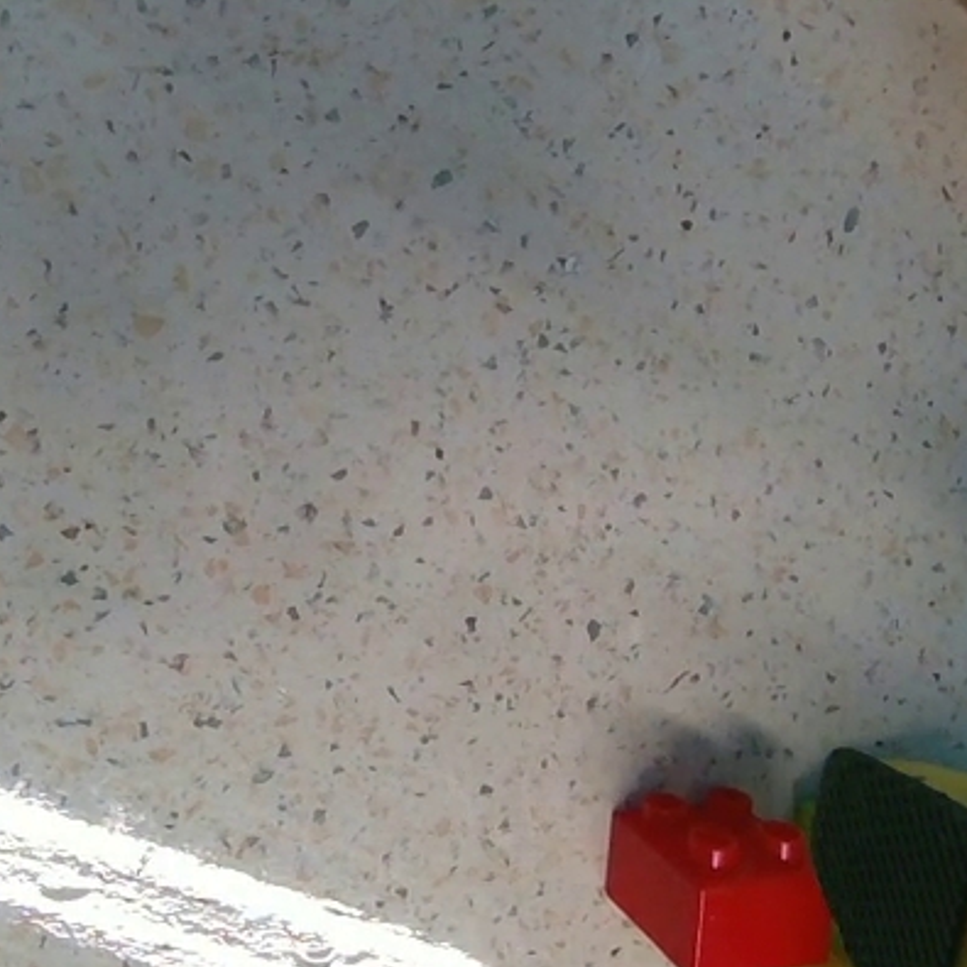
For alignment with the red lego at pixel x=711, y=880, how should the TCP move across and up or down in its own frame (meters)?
0.066m right and 0.079m down
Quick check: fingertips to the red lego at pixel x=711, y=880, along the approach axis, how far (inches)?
Roughly 2.2in
